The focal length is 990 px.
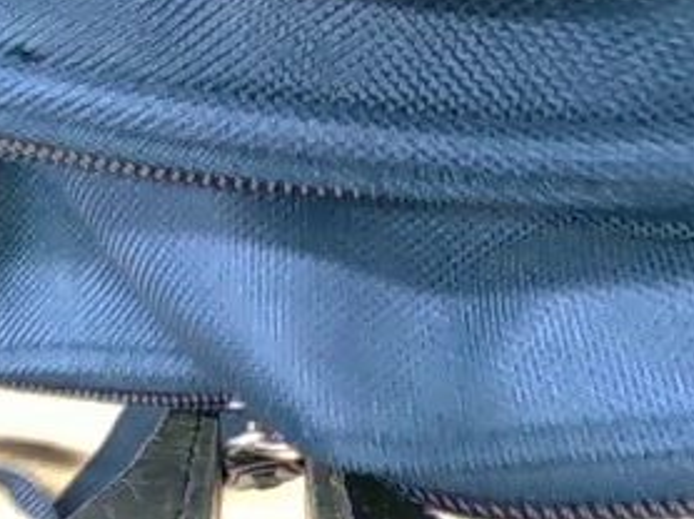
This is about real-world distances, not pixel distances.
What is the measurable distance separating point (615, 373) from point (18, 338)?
0.078 meters

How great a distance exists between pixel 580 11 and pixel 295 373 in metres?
0.049

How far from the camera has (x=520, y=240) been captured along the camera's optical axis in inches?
4.36

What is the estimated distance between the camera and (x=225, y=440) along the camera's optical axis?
0.122 m

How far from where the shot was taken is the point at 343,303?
112 mm

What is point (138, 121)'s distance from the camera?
10.5 centimetres

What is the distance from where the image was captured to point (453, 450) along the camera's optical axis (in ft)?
0.353

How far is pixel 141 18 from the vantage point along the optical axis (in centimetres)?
10.0

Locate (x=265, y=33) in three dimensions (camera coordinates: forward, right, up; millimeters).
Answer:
(100, -8, 23)

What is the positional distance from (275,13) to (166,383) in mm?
51

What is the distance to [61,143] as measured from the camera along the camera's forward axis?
0.109 metres

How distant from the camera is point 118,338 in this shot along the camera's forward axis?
126 millimetres

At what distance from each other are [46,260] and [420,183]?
5.4 centimetres

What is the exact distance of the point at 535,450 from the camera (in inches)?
4.13

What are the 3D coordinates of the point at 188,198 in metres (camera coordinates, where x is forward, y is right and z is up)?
(0.114, -0.019, 0.007)

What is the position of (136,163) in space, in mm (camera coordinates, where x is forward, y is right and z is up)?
(109, -24, 11)

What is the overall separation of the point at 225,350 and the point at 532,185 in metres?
0.040

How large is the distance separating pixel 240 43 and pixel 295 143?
0.012 m
